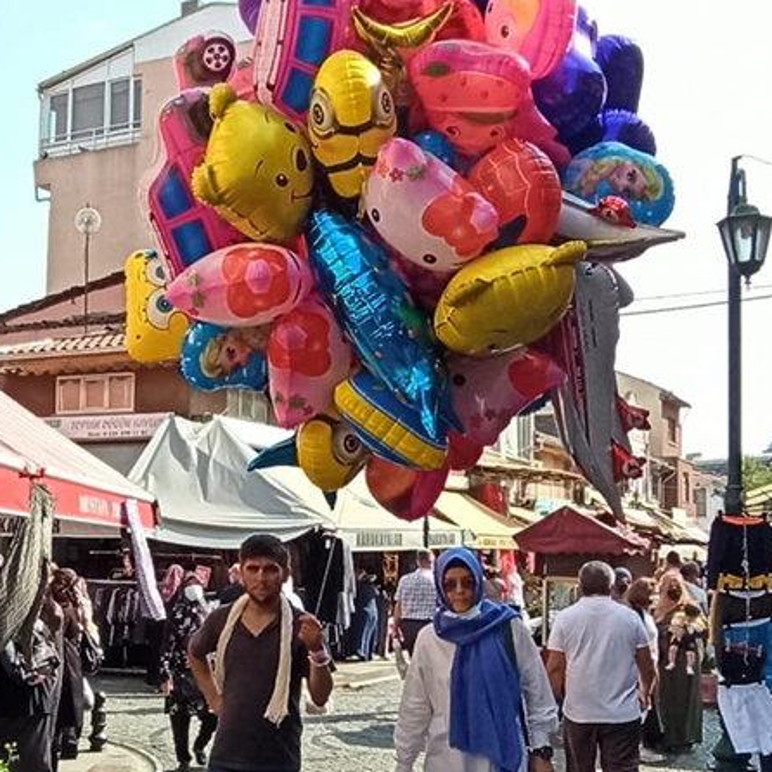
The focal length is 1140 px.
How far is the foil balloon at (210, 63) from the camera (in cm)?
591.0
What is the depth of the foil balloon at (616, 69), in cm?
566.8
